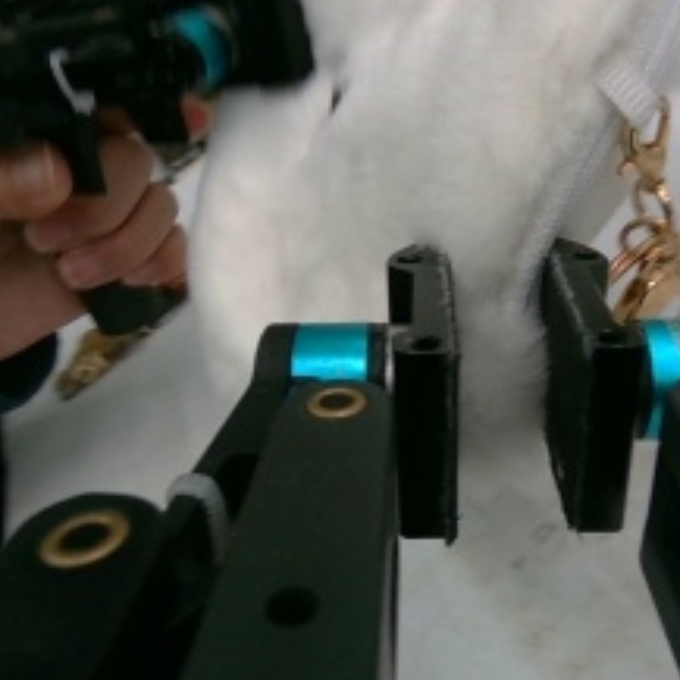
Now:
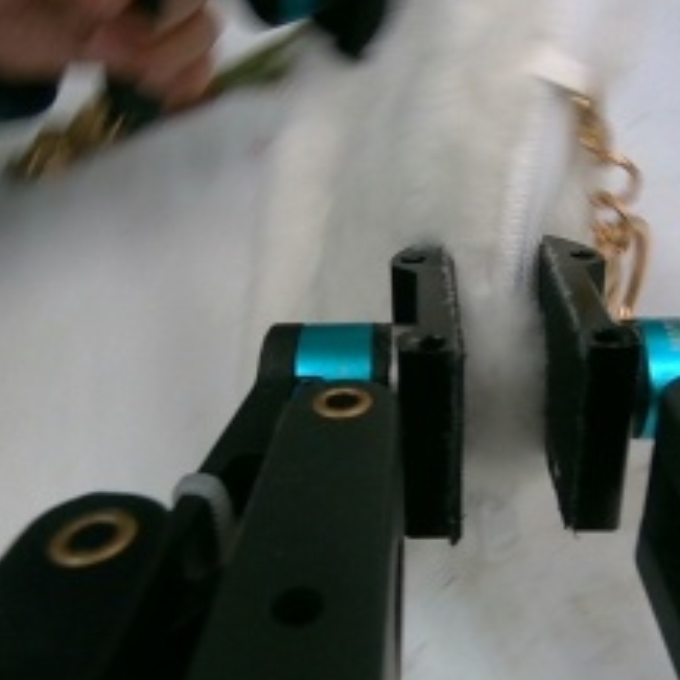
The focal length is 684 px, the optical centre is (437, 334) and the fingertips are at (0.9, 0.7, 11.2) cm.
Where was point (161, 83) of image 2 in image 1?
[143, 276]
